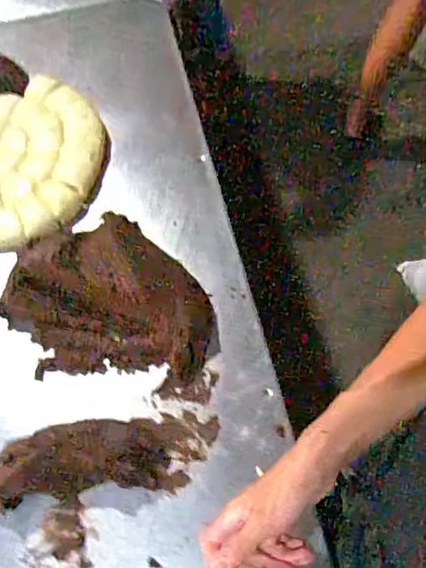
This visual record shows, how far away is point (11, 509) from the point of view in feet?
1.91

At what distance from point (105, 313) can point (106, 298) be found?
0.02 metres

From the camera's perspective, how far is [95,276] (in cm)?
72.2

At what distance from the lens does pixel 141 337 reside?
2.291ft

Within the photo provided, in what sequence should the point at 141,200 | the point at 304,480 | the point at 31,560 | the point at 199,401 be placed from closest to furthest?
the point at 304,480 → the point at 31,560 → the point at 199,401 → the point at 141,200

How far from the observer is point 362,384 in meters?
0.43

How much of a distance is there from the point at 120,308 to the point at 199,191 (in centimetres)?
25.9

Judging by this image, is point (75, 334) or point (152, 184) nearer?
point (75, 334)

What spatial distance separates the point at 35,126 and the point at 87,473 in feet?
1.81

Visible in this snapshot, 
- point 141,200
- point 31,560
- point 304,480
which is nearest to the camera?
point 304,480

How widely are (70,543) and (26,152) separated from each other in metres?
0.59

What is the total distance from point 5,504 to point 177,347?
286 mm

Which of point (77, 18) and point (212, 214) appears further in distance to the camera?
point (77, 18)

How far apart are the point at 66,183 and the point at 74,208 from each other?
0.122 feet

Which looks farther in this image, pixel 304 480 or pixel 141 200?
pixel 141 200

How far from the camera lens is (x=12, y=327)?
28.28 inches

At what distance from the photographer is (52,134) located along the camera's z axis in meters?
0.87

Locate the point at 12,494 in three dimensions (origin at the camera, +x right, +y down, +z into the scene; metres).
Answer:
(-0.240, 0.249, 0.586)

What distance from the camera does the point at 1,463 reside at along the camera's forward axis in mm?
597

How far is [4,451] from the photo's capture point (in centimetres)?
60.3

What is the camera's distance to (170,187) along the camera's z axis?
86.6 cm

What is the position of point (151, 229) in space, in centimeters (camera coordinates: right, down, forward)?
(-8.9, -7.0, 79.0)

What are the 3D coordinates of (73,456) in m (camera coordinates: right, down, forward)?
(-0.172, 0.209, 0.611)
